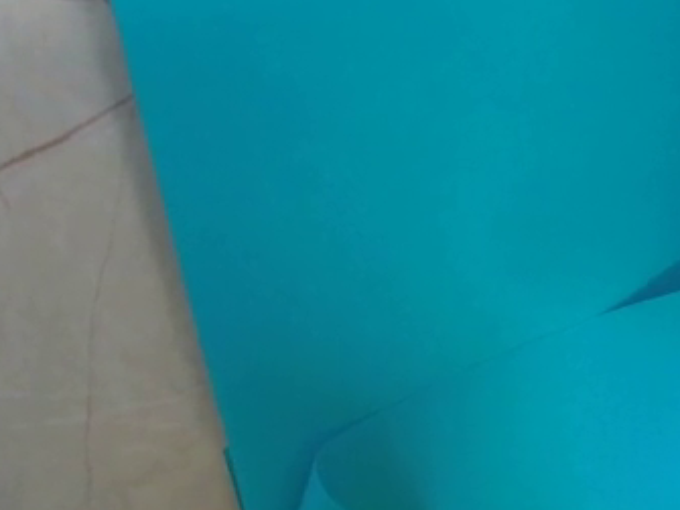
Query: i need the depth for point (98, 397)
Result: 7.9 centimeters.
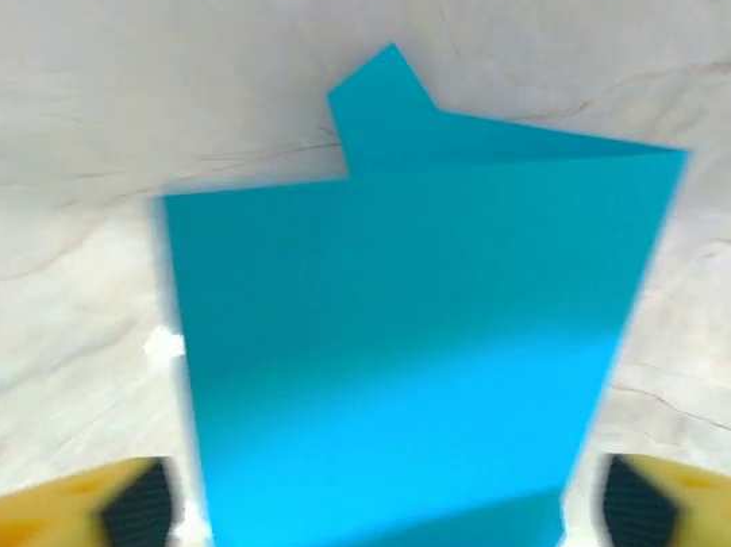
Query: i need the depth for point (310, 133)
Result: 13.3 centimeters.
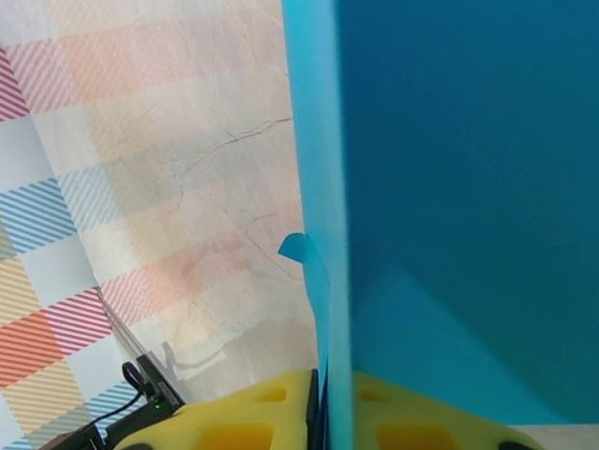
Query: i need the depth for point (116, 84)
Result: 24.4 centimeters.
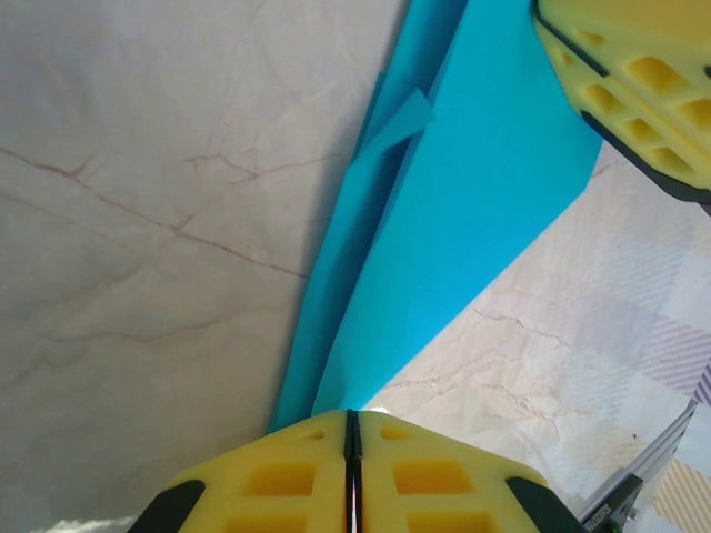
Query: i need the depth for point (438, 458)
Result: 7.0 centimeters.
